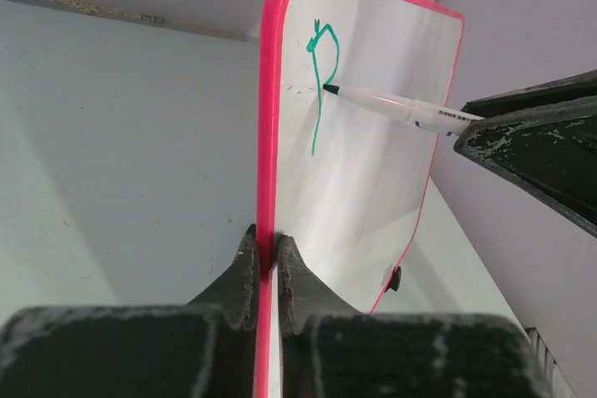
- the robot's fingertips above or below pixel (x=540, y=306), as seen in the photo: above
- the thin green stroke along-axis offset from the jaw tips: 2.3 inches
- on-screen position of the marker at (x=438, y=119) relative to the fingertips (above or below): above
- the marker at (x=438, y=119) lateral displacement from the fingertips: right by 2.6 inches
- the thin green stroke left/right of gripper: right
